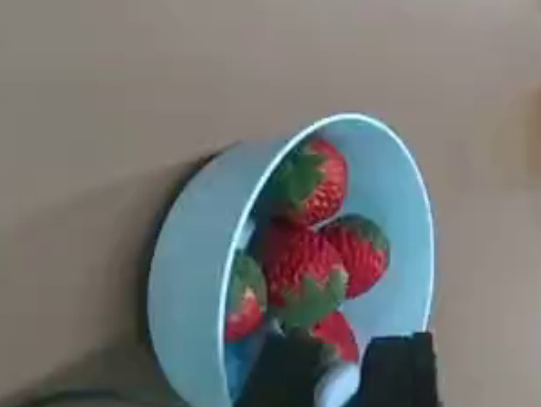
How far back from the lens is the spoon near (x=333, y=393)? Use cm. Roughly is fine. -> Roughly 13 centimetres.
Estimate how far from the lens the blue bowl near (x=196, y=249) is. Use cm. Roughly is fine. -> 21 centimetres.
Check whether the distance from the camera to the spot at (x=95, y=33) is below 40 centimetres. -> yes
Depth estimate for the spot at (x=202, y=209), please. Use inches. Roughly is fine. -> Somewhere near 9 inches.
